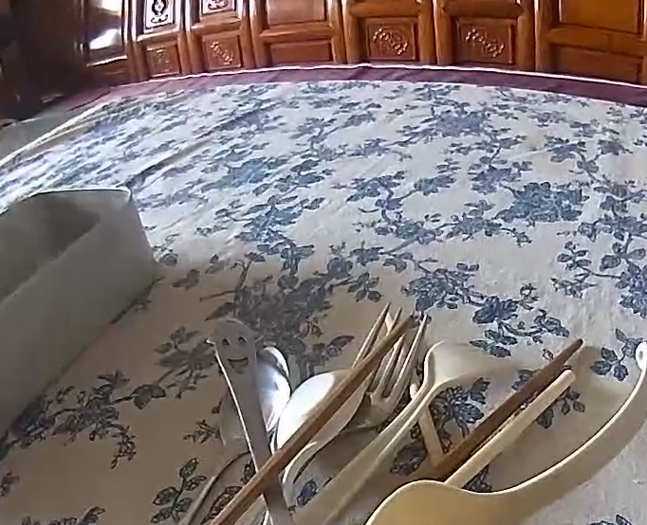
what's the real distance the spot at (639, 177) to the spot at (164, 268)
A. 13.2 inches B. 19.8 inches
A

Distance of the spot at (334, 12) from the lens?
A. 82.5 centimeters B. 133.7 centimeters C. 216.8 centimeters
B

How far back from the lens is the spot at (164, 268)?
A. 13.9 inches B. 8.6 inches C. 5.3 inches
A

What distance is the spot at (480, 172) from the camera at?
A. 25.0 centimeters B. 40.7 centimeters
B

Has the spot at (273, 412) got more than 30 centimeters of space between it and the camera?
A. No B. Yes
A

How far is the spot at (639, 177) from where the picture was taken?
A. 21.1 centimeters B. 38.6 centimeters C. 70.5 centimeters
B

